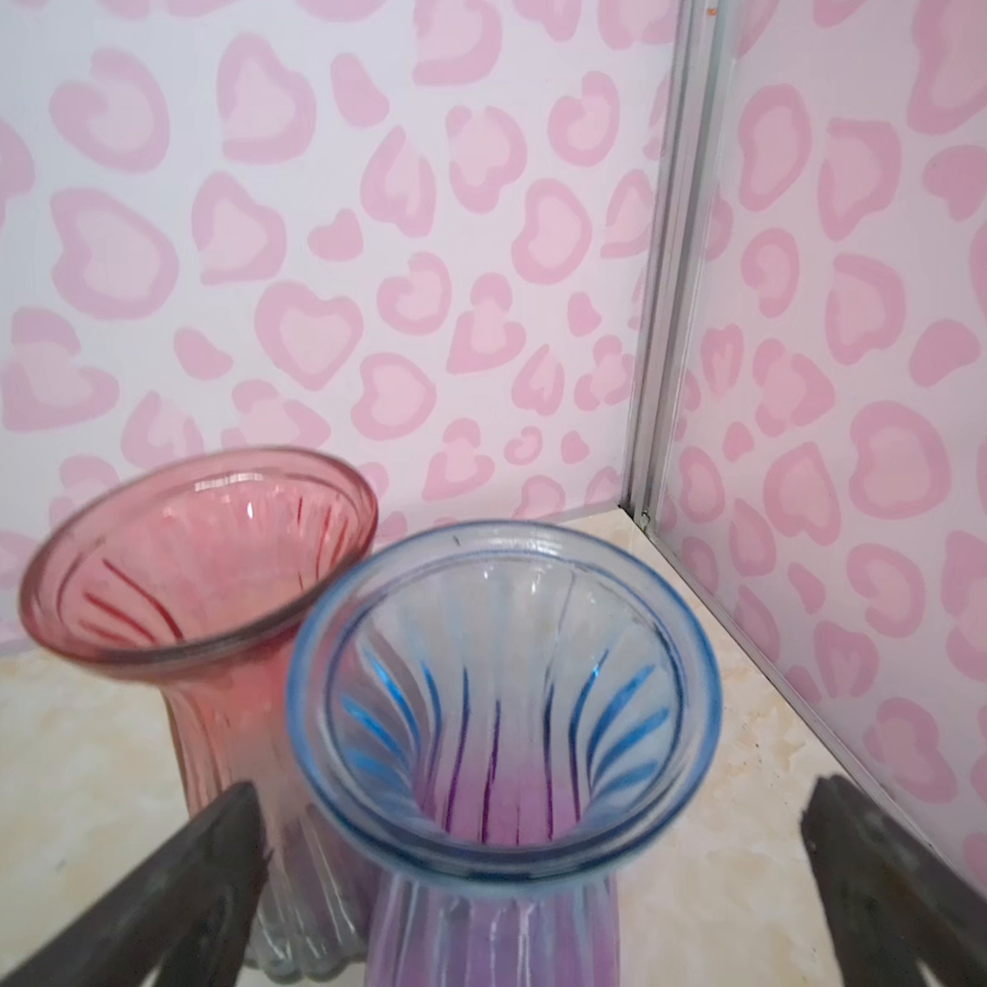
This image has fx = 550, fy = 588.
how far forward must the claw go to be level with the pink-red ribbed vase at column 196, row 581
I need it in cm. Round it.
11 centimetres.
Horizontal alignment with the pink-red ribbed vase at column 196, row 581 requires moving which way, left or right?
Left.
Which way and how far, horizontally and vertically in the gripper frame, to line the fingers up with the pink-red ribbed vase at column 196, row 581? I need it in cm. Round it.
Left by 12 centimetres and down by 3 centimetres.
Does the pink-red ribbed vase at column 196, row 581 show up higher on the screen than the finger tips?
Yes.
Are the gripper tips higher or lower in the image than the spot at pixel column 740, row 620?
Lower.
